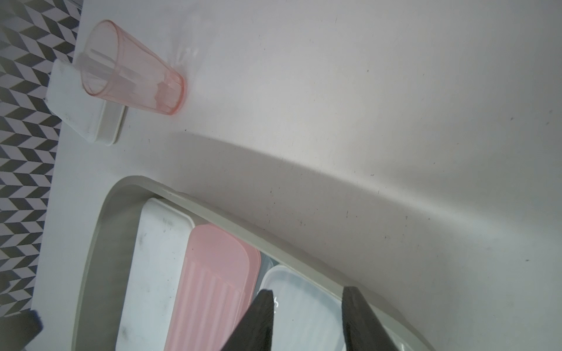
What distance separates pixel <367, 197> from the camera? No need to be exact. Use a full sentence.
From the viewpoint of this photo, pixel <367, 197> is 17 centimeters away.
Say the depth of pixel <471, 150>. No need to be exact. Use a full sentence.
The camera sees pixel <471, 150> at a depth of 15 centimeters.
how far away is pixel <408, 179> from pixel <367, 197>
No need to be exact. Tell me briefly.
Straight-line distance, pixel <367, 197> to pixel <408, 179>: 3 centimeters.
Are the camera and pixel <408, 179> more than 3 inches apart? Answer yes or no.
Yes
